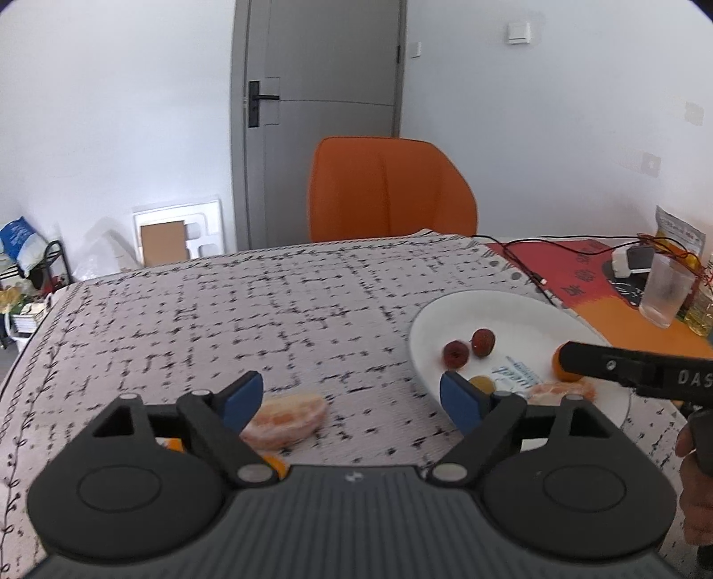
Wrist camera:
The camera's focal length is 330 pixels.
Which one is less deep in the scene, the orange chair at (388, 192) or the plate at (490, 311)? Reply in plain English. Between the orange chair at (388, 192) and the plate at (490, 311), the one more in the foreground is the plate.
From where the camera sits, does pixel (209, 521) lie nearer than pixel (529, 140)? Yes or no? Yes
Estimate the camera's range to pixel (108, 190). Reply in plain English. Relative to the camera, pixel (108, 190) sits at a depth of 124.0 cm.
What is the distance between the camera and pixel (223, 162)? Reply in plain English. The depth of pixel (223, 162) is 141.5 cm.
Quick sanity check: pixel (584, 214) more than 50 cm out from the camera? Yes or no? Yes
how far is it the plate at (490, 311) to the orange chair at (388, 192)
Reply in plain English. Going straight from the plate at (490, 311) to the orange chair at (388, 192) covers 55.8 cm.
